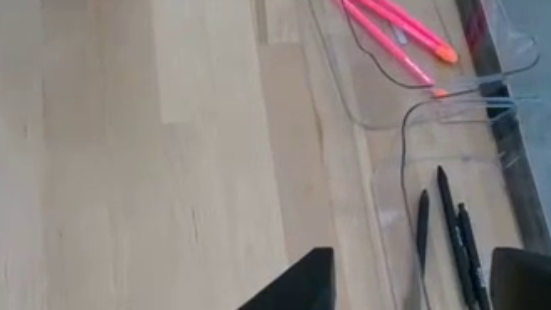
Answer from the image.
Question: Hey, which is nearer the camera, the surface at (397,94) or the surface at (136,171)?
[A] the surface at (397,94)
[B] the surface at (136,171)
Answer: B

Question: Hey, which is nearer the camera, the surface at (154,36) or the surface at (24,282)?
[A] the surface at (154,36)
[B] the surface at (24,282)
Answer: B

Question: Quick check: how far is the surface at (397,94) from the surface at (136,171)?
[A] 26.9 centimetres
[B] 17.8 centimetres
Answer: A

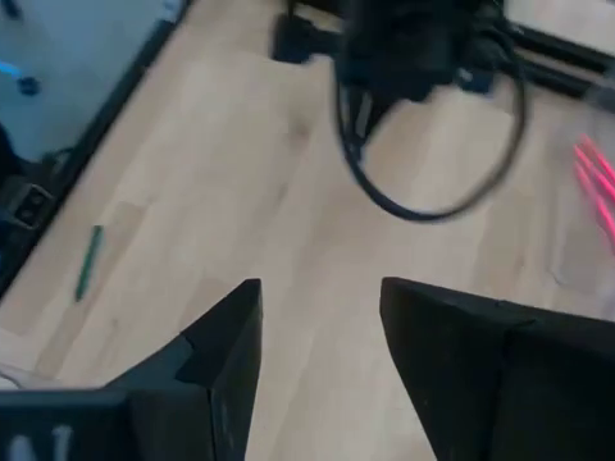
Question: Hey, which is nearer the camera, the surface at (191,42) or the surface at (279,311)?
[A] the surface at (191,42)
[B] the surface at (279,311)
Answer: B

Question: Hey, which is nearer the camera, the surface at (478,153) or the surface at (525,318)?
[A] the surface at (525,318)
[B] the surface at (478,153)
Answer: A

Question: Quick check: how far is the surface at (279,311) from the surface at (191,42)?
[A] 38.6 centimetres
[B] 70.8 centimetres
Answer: A

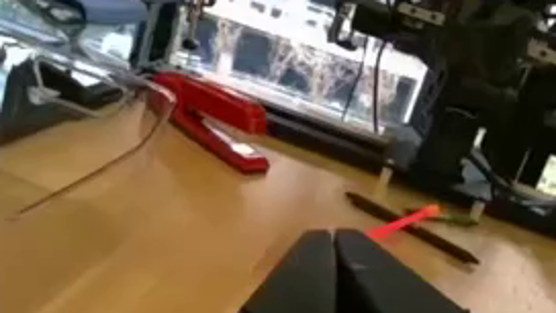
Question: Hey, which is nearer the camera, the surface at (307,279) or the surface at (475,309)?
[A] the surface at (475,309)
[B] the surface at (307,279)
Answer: B

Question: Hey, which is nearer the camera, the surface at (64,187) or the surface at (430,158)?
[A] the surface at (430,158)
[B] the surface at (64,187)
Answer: B

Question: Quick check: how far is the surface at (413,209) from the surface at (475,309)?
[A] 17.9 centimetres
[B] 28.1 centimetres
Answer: A

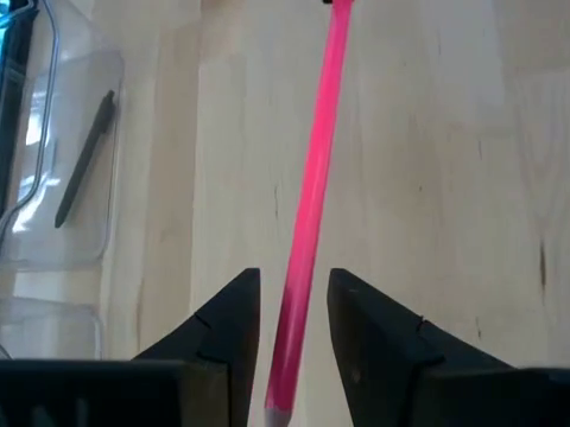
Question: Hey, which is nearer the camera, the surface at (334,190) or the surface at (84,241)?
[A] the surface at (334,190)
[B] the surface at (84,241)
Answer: A

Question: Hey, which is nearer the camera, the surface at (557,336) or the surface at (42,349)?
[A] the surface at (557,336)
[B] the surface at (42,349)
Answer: A

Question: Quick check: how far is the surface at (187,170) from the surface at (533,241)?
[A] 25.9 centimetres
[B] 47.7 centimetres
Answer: A

